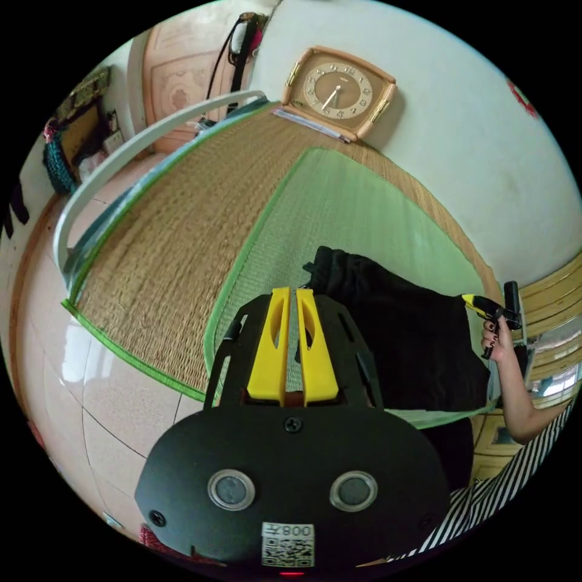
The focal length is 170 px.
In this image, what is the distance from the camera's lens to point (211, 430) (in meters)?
0.04

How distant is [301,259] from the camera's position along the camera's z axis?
1.039 feet

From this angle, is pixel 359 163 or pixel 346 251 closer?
pixel 346 251

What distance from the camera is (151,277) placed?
0.742 feet

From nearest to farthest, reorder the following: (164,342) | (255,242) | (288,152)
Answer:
(164,342) → (255,242) → (288,152)

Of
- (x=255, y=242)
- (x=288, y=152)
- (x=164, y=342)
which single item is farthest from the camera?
(x=288, y=152)

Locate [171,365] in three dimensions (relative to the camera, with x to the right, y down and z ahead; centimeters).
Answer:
(-18.3, 10.3, 20.4)

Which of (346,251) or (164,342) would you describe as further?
(346,251)

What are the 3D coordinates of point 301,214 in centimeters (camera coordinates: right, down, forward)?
(1.9, -18.2, 34.9)

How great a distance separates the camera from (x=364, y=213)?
1.368 ft

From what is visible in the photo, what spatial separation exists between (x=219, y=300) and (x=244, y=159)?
38.1cm

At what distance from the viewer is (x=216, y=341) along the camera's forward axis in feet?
0.76

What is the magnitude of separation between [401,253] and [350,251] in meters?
0.20

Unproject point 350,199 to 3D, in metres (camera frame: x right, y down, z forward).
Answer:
(0.163, -0.273, 0.417)

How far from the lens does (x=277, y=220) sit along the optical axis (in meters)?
0.33

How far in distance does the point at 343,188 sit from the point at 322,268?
32.1cm

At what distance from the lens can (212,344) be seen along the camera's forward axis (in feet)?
0.76

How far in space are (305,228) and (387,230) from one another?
26.9 cm

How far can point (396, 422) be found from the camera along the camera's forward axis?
44 mm

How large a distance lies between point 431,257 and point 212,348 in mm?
691

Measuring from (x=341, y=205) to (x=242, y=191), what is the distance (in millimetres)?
250

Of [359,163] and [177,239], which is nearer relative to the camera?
[177,239]

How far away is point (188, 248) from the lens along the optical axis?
259mm
